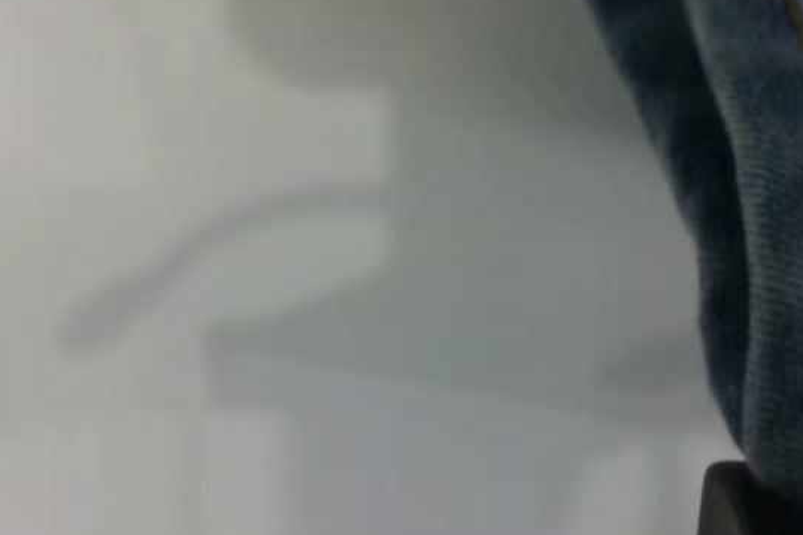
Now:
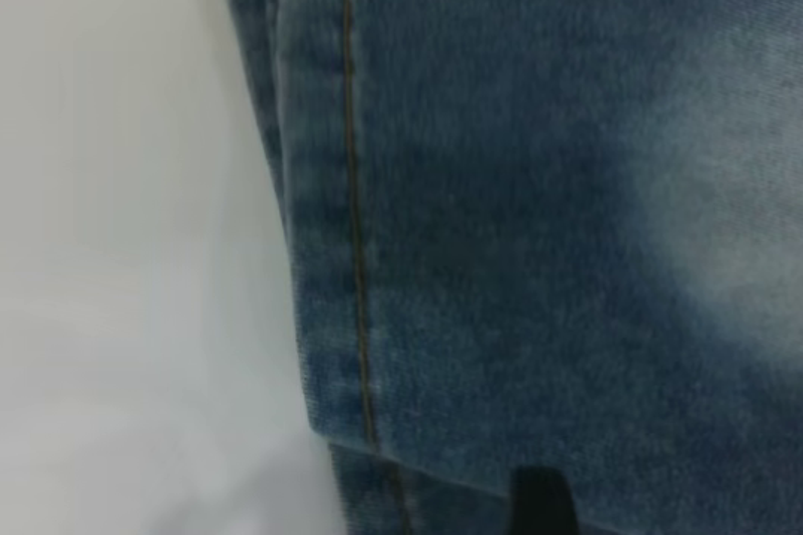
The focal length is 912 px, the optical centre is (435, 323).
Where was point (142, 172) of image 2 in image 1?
out of view
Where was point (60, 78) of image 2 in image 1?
out of view
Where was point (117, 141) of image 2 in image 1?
out of view
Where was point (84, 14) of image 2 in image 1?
out of view
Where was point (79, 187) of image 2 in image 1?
out of view
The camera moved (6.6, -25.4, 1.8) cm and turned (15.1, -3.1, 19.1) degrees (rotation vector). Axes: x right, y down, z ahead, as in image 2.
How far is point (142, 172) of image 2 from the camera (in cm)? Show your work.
Match in image 1: out of view, so can't triangulate
Estimated depth ≈ 20.9 cm
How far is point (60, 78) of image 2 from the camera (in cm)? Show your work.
Match in image 1: out of view, so can't triangulate
Estimated depth ≈ 21.2 cm
